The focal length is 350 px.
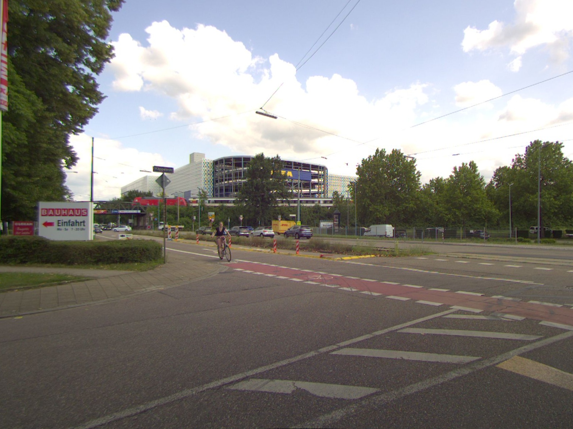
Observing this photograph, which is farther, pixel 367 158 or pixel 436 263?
pixel 367 158

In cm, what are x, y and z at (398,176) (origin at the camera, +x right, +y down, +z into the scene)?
(2038, -666, 6307)

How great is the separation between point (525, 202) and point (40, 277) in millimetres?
70273

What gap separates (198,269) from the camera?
12.1 metres

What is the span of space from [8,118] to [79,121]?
28.2ft

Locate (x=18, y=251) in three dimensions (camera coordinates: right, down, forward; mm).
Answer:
(-9108, 1201, 12592)

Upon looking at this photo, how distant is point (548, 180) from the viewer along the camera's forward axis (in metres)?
60.9

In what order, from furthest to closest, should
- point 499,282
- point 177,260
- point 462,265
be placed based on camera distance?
point 177,260 → point 462,265 → point 499,282

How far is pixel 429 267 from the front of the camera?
39.1 ft

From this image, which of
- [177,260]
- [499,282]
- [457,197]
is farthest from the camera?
[457,197]

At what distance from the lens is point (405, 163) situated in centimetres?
6177

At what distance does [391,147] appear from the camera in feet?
212

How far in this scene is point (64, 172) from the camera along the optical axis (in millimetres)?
42721

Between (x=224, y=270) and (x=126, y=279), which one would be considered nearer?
(x=126, y=279)

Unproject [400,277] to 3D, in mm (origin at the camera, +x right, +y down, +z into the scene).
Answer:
(3259, 1725, 9835)

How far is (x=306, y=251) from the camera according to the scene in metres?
18.8

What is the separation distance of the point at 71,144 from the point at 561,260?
5218cm

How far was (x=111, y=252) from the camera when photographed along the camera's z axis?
12.7 meters

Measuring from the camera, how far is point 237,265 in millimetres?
13326

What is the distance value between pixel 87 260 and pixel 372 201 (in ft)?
179

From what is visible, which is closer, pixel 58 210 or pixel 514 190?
pixel 58 210

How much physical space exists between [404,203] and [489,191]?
73.5 feet

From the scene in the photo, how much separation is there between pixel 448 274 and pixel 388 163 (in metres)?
56.9
